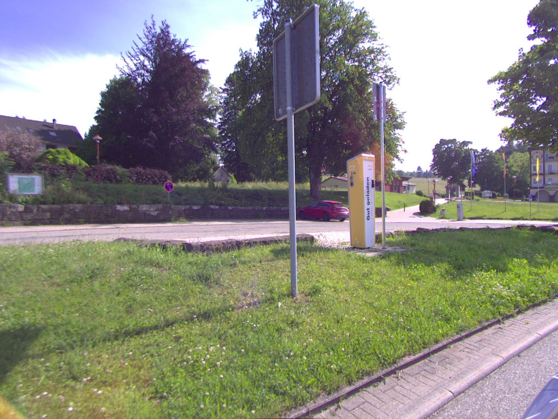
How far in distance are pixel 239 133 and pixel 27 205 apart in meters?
17.6

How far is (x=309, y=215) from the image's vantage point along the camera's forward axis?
26.1 m

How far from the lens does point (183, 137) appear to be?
181 ft

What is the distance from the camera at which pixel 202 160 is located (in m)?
61.3

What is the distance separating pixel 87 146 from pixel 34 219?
136ft

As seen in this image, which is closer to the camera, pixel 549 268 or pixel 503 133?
pixel 549 268

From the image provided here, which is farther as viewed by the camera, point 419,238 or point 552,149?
point 552,149

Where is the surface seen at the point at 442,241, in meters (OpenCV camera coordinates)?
(3.45, 0.64, 7.25)

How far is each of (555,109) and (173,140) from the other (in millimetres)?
42960

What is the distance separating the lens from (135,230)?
46.8ft

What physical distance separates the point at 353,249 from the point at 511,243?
15.2 feet

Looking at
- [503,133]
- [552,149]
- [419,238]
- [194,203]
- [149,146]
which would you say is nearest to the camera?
[419,238]

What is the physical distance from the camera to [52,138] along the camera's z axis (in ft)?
224

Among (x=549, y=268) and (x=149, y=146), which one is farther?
(x=149, y=146)

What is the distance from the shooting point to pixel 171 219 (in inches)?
778

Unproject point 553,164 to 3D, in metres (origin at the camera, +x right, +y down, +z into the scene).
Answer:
(62.37, -9.74, 77.07)

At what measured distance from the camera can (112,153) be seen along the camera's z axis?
53.6 m

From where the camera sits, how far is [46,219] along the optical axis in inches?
618

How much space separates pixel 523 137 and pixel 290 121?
566 inches

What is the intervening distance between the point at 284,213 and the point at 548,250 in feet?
67.5

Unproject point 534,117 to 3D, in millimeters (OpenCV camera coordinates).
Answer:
(9700, -3334, 12881)

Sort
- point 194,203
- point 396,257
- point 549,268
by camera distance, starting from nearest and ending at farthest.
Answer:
point 396,257
point 549,268
point 194,203

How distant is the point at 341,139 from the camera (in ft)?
103
